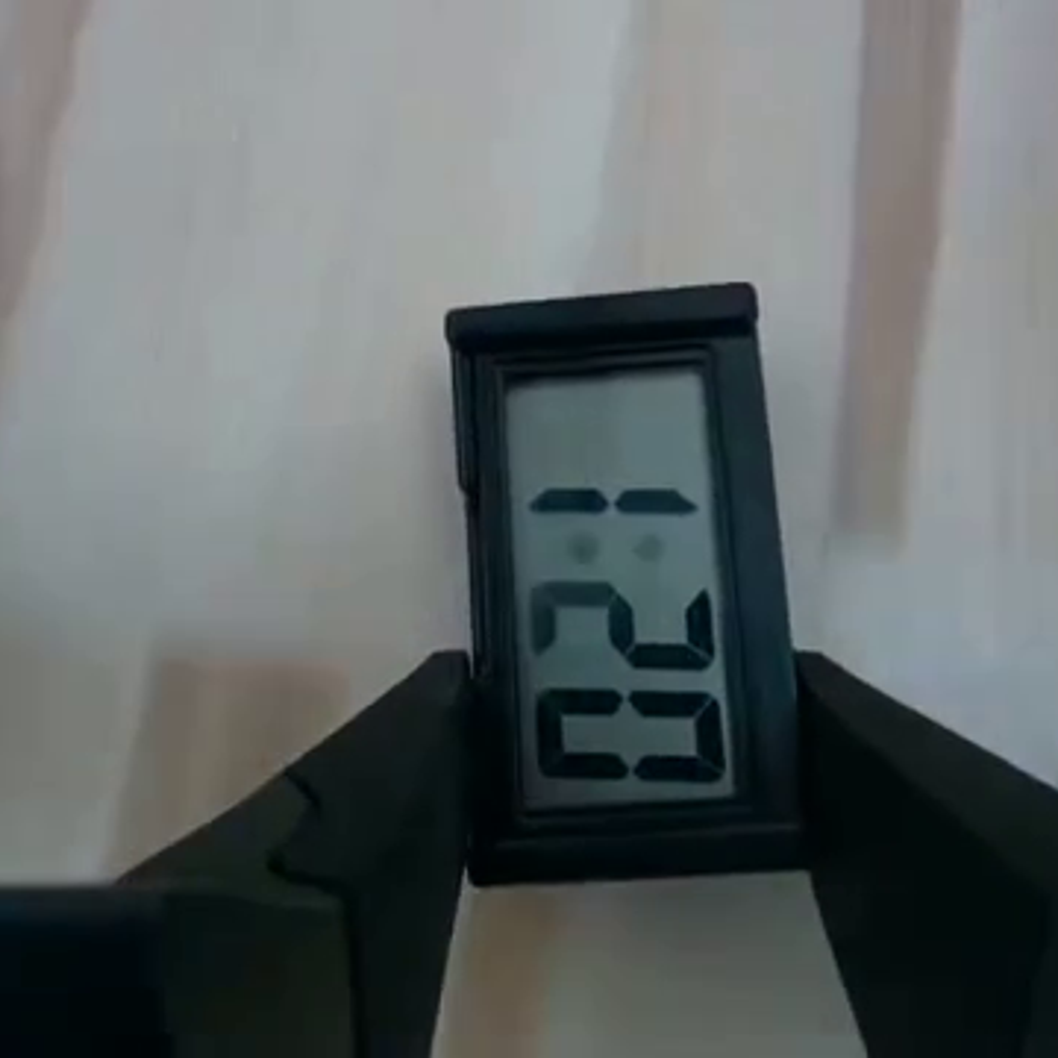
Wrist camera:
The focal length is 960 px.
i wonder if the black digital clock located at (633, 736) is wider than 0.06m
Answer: no
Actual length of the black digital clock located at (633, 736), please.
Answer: approx. 0.058m
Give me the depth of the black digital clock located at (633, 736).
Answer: approx. 0.094m
